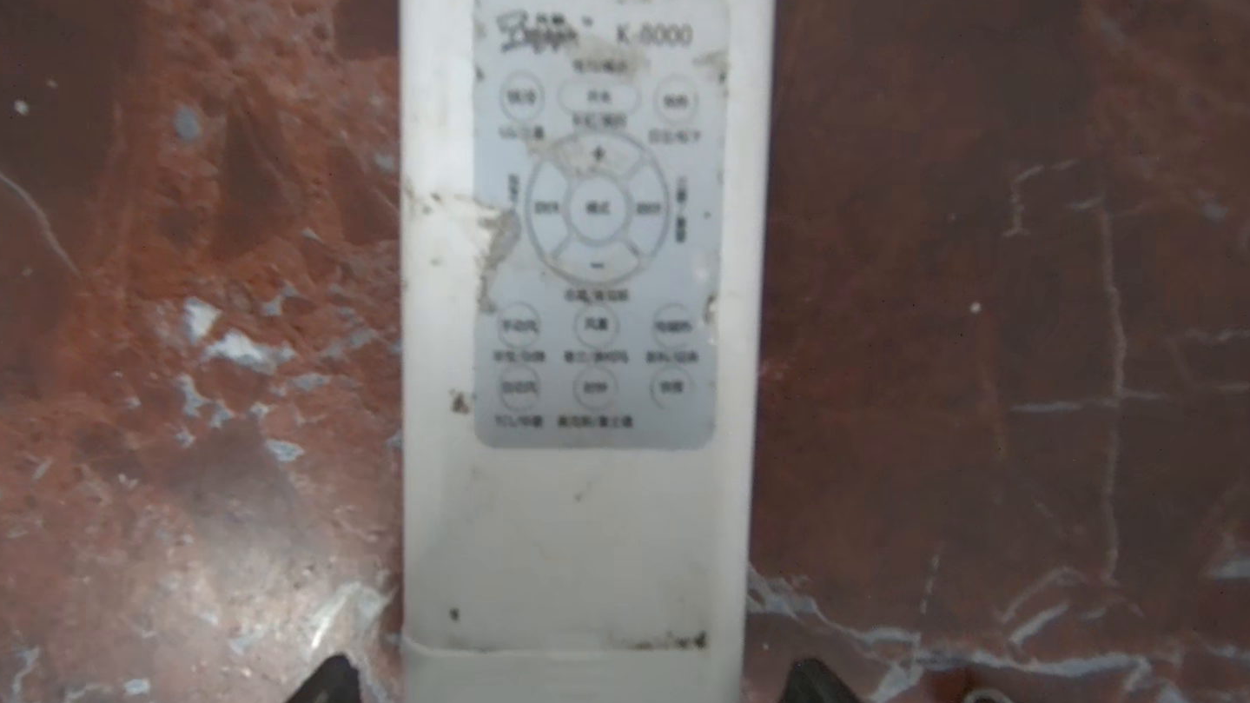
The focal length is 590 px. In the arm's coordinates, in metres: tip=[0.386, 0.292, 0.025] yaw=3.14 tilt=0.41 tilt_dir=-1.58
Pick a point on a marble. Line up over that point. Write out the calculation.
Marble: pixel (23, 276)
Where the gripper would land: (558, 684)
Gap right in the picture ≈ -0.091 m
Gap up in the picture ≈ 0.062 m
Picture right, in the arm's axes = (cos(yaw), sin(yaw)) = (cos(3.14), sin(3.14)) = (-1.000, 0.002)
Picture up, in the arm's axes = (-sin(yaw), cos(yaw)) = (-0.002, -1.000)
Move = gap right × picture right + gap up × picture up = -0.091 × (-1.000, 0.002) + 0.062 × (-0.002, -1.000) = (0.091, -0.062) m
Goal = tip + move = (0.386, 0.292) + (0.091, -0.062) = (0.477, 0.230) m
Distance to move = √(0.091² + (-0.062)²) = 0.110 m
Lined up to begin with (within 0.02 m)? 0.110 ≥ 0.02, so no
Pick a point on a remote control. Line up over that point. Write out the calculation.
Remote control: pixel (583, 365)
Where the gripper would land: (558, 684)
Gap right in the picture ≈ 0.003 m
Gap up in the picture ≈ 0.049 m
Picture right, in the arm's axes = (cos(yaw), sin(yaw)) = (cos(3.14), sin(3.14)) = (-1.000, 0.002)
Picture up, in the arm's axes = (-sin(yaw), cos(yaw)) = (-0.002, -1.000)
Move = gap right × picture right + gap up × picture up = 0.003 × (-1.000, 0.002) + 0.049 × (-0.002, -1.000) = (-0.003, -0.049) m
Goal = tip + move = (0.386, 0.292) + (-0.003, -0.049) = (0.383, 0.243) m
Distance to move = √((-0.003)² + (-0.049)²) = 0.049 m
Lined up to begin with (within 0.02 m)? 0.049 ≥ 0.02, so no
